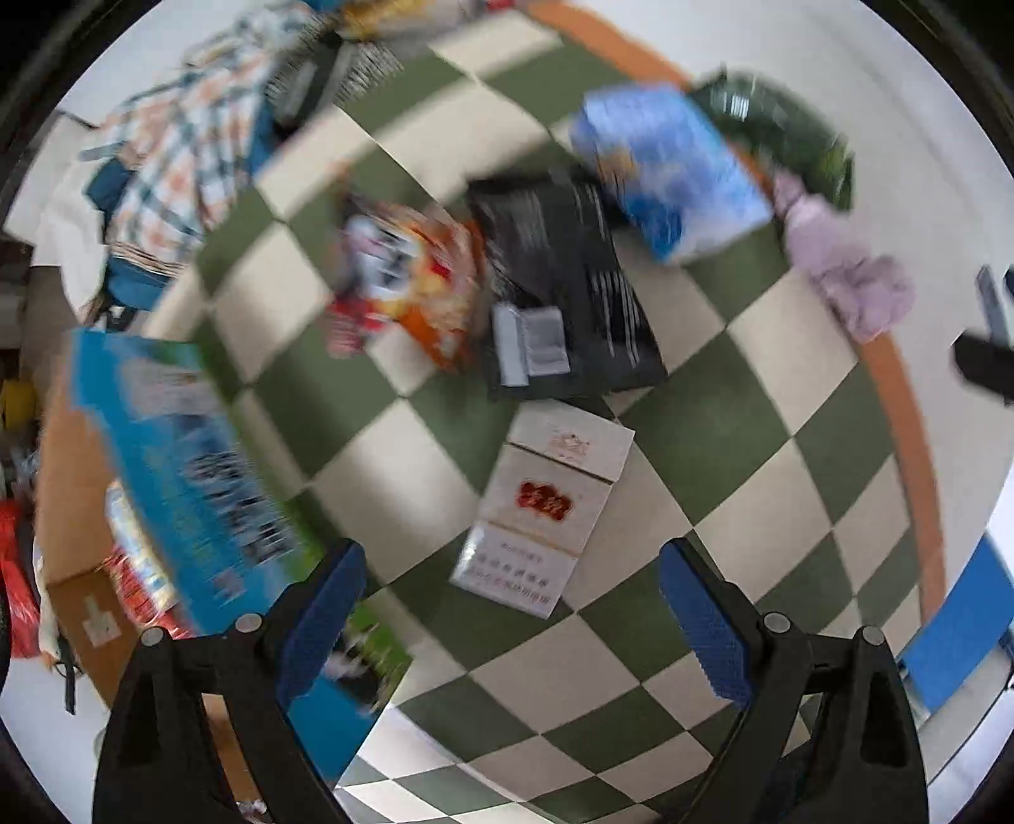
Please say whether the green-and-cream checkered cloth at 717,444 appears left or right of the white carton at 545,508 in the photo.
Right
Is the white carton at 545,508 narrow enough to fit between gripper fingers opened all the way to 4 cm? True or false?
False
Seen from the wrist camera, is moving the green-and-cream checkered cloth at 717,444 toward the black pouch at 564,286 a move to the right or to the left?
Left
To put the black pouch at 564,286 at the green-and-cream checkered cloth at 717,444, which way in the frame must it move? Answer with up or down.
Down
